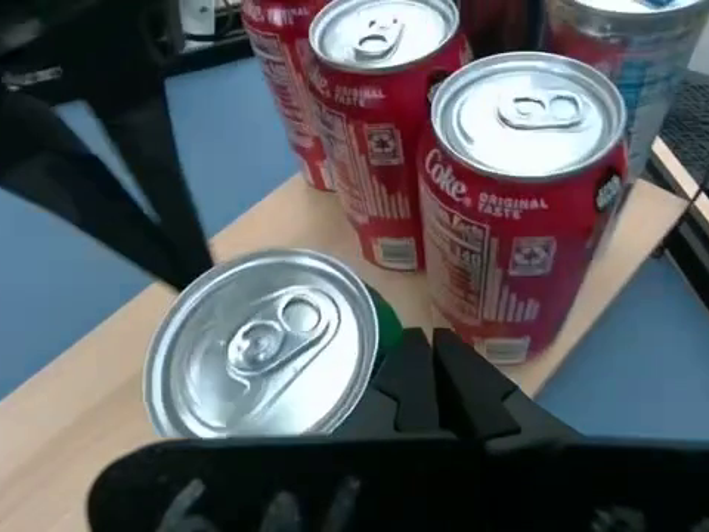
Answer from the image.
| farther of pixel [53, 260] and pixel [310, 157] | Pixel [53, 260] |
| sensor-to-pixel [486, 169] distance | 12.9 cm |
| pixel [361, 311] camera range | 11.4 cm |
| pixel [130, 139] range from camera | 12.7 cm |
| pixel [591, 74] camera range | 13.6 cm |
